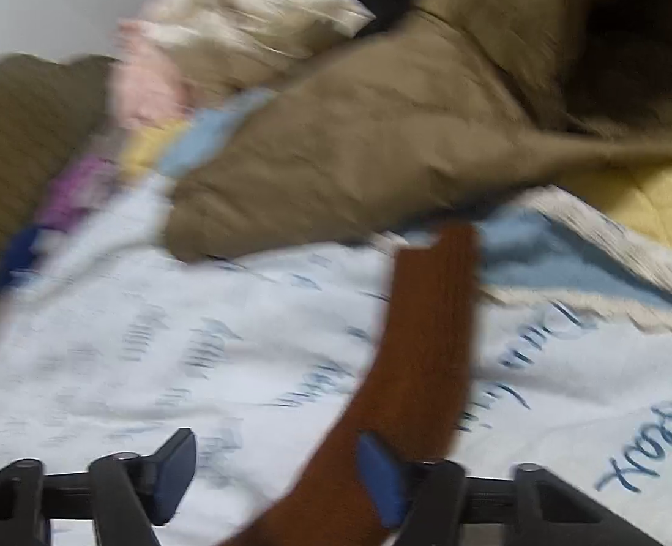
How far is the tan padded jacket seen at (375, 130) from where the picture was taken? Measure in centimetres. Approximately 22.3 centimetres.
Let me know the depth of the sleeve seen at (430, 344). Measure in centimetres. Its depth is about 15.8 centimetres.
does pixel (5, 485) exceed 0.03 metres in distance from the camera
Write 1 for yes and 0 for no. 1
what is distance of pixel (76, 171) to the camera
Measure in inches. Depth: 38.9 inches.
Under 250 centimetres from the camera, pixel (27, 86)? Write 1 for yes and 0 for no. 1
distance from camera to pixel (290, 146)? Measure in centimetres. Pixel (290, 146) sits about 24.9 centimetres away.
